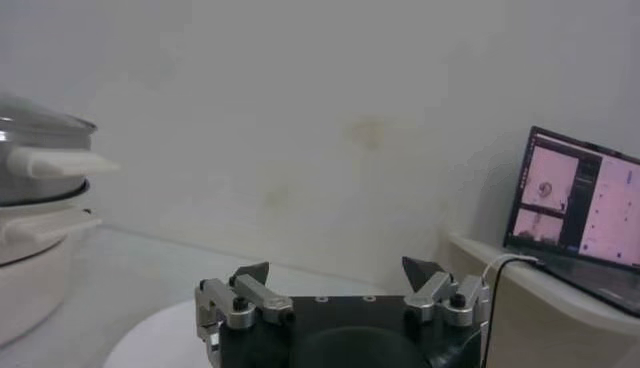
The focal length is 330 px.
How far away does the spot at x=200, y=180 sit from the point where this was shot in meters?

0.685

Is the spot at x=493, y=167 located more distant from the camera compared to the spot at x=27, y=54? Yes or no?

Yes.

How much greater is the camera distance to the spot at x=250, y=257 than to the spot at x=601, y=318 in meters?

0.296

